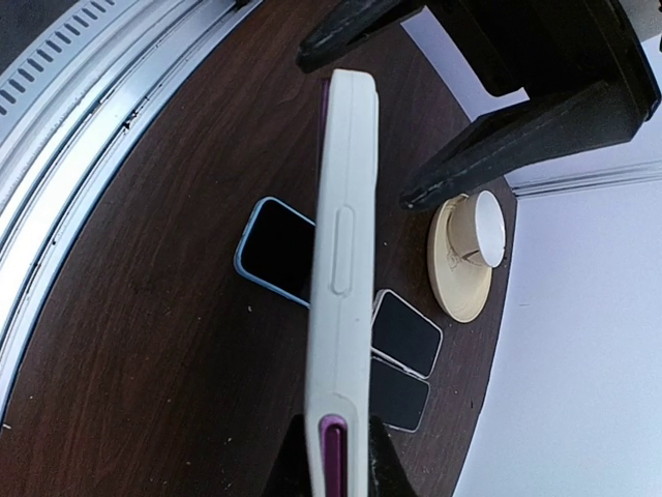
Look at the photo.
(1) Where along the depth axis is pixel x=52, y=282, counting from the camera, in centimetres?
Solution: about 18.8 centimetres
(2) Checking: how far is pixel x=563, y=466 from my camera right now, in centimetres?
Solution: about 45.5 centimetres
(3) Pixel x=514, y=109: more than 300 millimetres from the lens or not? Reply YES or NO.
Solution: NO
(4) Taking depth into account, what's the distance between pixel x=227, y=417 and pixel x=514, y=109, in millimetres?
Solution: about 302 millimetres
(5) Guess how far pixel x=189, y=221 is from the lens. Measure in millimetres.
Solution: about 266 millimetres
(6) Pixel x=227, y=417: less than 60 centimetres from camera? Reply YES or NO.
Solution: YES
